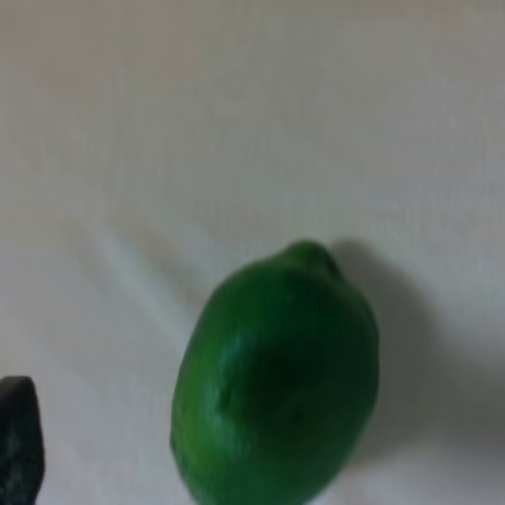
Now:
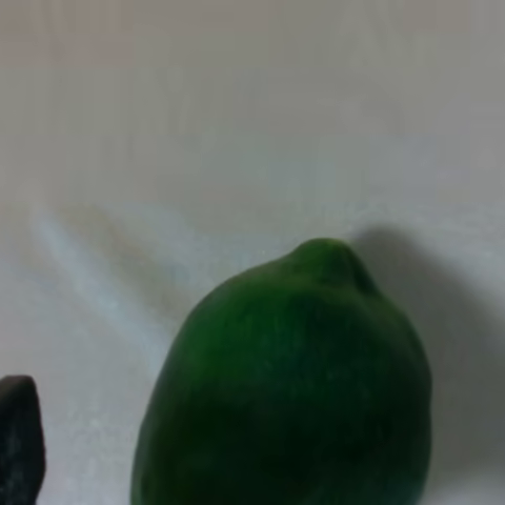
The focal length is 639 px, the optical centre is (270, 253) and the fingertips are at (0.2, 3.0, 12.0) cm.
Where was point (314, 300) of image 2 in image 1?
[300, 272]
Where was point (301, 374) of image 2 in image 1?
[293, 316]
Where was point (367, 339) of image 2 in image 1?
[337, 299]
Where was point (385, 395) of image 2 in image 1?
[351, 333]
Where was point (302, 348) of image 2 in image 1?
[292, 303]
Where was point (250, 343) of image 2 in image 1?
[260, 297]
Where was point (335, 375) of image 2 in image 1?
[315, 318]
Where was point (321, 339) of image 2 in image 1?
[305, 296]
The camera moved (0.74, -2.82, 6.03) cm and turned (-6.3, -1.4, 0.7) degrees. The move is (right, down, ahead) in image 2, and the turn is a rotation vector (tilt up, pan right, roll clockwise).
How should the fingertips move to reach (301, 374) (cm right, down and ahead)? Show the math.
Same point in image 1: (293, 316)
Lens distortion: small
Without the rotation = (293, 316) rotated by (6.3, 1.4, -0.7) degrees = (309, 245)
Parallax in y = 245 − 374 = -129 px
Pixels from centre = 245 − 253 = -8 px
Depth = (focal length × move down − pixels from centre × move ahead) ÷ parallax = (639 × (-2.82) − (-8) × 6.03) ÷ (-129) = (-1801.98 − (-48.24)) ÷ (-129) = -1753.74 ÷ (-129) = 13.6 cm
Right of the camera = (x − centre x) × depth ÷ focal length = (301 − 270) × 13.6 ÷ 639 = 0.7 cm
Down from the camera = (y − centre y) × depth ÷ focal length = (374 − 253) × 13.6 ÷ 639 = 2.6 cm
From the fingertips = (right, down, depth) − fingertips = (0.7, 2.6, 13.6) − (0.2, 3.0, 12.0) = (0.5, -0.4, 1.6) cm
Between the fingers? no
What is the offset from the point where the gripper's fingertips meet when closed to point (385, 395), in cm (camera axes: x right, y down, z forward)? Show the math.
Same point in image 1: (351, 333)
Lens distortion: small
Without the rotation = (351, 333) rotated by (6.3, 1.4, -0.7) degrees = (367, 261)
Parallax in y = 261 − 395 = -134 px
Pixels from centre = 261 − 253 = 8 px
Depth = (focal length × move down − pixels from centre × move ahead) ÷ parallax = (639 × (-2.82) − 8 × 6.03) ÷ (-134) = (-1801.98 − 48.24) ÷ (-134) = -1850.22 ÷ (-134) = 13.8 cm
Right of the camera = (x − centre x) × depth ÷ focal length = (385 − 270) × 13.8 ÷ 639 = 2.5 cm
Down from the camera = (y − centre y) × depth ÷ focal length = (395 − 253) × 13.8 ÷ 639 = 3.1 cm
From the fingertips = (right, down, depth) − fingertips = (2.5, 3.1, 13.8) − (0.2, 3.0, 12.0) = (2.3, 0.1, 1.8) cm
Between the fingers? no
